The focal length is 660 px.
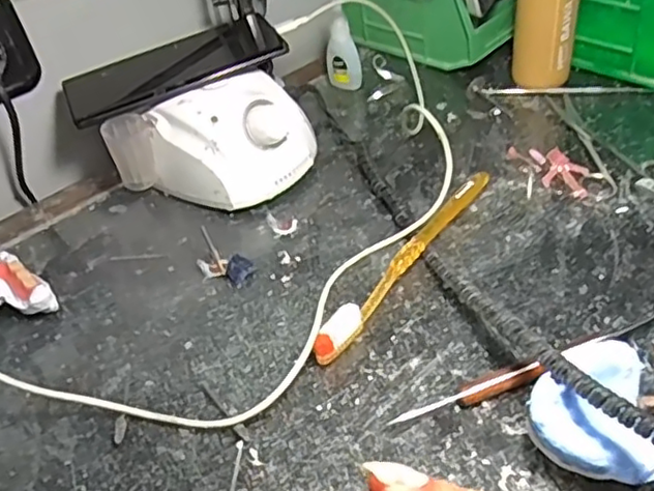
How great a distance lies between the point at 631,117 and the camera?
1.728 feet

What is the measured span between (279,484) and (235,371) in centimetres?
8.0

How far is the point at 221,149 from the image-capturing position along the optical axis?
47.1cm

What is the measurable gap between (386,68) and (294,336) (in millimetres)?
322

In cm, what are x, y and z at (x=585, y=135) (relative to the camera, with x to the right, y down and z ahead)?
(20.4, -8.7, 51.2)

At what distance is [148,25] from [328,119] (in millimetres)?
172

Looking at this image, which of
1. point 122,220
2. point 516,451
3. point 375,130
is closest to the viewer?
point 516,451

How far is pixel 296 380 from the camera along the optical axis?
14.77 inches

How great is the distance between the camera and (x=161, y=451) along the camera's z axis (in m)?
0.354

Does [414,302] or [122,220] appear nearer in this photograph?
[414,302]

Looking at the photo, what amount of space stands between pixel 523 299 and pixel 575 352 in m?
0.077

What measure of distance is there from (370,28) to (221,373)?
41.6 centimetres

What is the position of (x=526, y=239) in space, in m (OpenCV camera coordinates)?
(0.134, -0.004, 0.437)

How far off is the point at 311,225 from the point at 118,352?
0.157m

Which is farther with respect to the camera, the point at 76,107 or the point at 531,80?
the point at 531,80

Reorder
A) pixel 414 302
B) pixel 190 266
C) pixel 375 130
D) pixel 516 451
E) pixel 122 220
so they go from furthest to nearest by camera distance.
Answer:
pixel 375 130, pixel 122 220, pixel 190 266, pixel 414 302, pixel 516 451

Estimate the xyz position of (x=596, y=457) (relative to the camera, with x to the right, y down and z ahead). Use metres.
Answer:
(0.117, 0.092, 0.281)

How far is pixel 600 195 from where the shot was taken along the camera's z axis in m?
0.460

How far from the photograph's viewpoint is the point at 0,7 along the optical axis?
0.475m

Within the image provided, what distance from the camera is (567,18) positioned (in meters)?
0.528

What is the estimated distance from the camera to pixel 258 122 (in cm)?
47.8

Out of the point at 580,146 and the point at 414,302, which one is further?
the point at 580,146

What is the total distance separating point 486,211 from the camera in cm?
46.3
